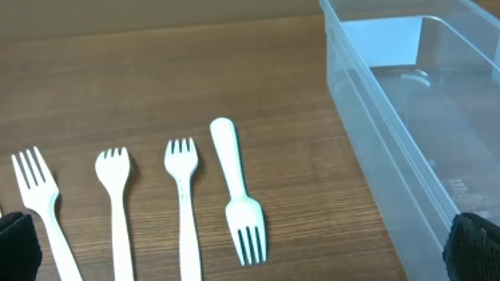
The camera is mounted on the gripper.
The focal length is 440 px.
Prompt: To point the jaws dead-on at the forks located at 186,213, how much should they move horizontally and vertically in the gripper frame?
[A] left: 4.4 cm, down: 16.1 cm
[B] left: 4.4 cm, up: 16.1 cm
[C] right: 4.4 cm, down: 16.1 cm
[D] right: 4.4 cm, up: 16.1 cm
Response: [A] left: 4.4 cm, down: 16.1 cm

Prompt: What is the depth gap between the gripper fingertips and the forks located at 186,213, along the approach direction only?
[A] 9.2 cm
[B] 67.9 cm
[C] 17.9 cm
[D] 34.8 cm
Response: [C] 17.9 cm

